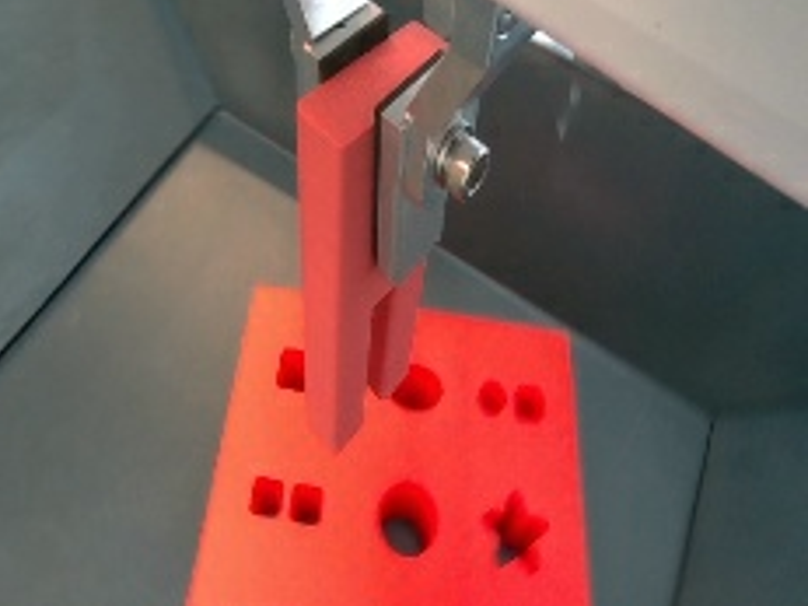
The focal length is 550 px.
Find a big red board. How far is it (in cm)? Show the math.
Position in the image: (414, 593)
Edge pixels: (204, 530), (582, 530)
Apparent span = 582 - 204 = 378 px
Actual span ≈ 23.0 cm
Depth = focal length · actual span / apparent span = 550 · 23.0 / 378 = 33.5 cm
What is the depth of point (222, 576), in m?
0.317
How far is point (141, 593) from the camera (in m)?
0.359
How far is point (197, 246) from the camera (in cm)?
47.8
